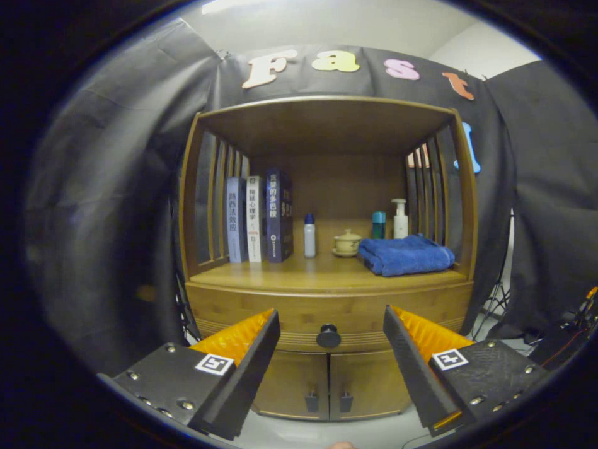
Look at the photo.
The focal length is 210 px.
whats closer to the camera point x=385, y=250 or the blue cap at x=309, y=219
point x=385, y=250
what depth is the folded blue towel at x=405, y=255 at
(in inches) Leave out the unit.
13.4
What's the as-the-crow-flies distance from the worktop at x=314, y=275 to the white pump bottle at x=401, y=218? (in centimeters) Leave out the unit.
34.4
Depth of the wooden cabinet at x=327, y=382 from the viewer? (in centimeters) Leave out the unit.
28.4
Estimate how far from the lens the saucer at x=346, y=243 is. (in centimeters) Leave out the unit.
54.6
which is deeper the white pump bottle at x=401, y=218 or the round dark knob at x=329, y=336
white pump bottle
